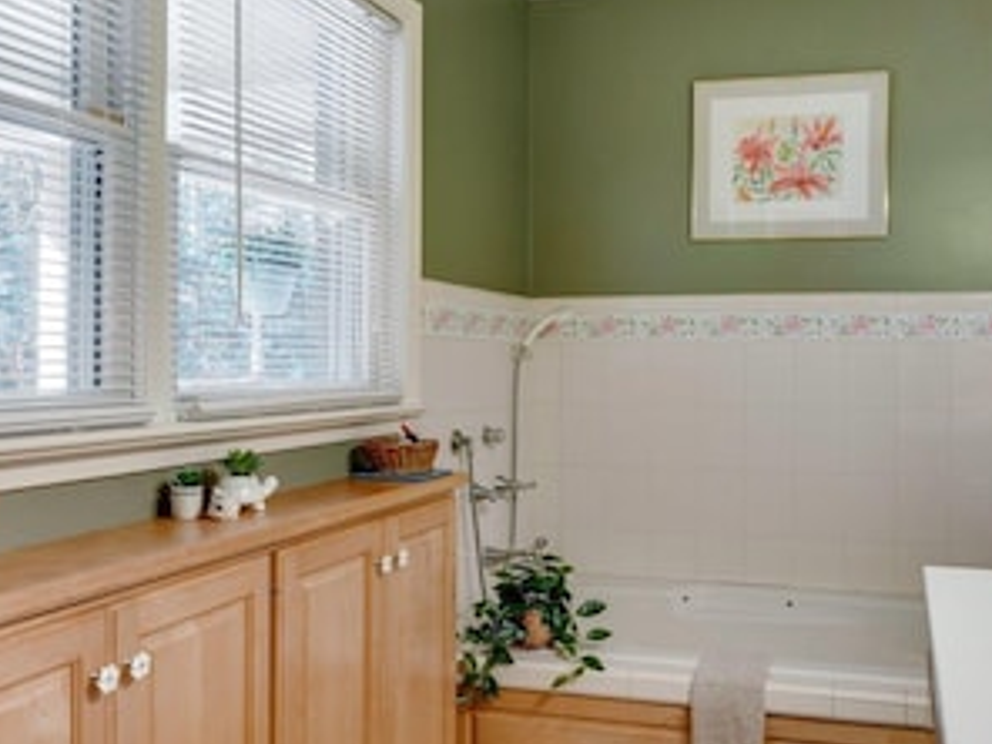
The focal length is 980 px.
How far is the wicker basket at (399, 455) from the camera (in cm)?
234.2
